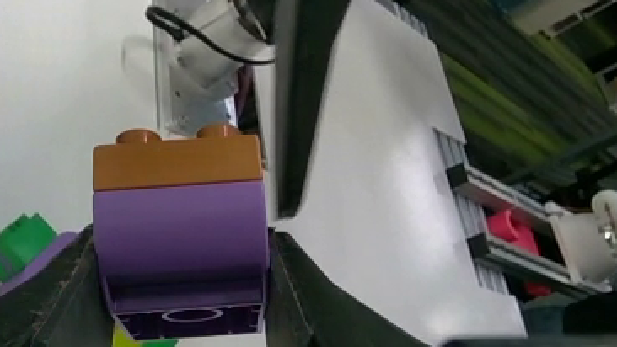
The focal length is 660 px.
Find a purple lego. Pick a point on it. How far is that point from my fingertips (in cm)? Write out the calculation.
Where the fingertips would meet: at (190, 244), depth ≈ 14.9 cm
Purple lego: at (182, 250), depth ≈ 12.1 cm
Forward = object depth - fingertip depth = 12.1 - 14.9 = -2.8 cm
Right of the fingertips ≈ 0.0 cm
Down from the fingertips ≈ -0.2 cm
Total distance = √(forward² + right² + down²) = √((-2.8)² + 0.0² + (-0.2)²) = 2.8 cm
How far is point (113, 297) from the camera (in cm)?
12.8
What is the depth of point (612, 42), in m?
5.22
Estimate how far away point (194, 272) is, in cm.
12.3
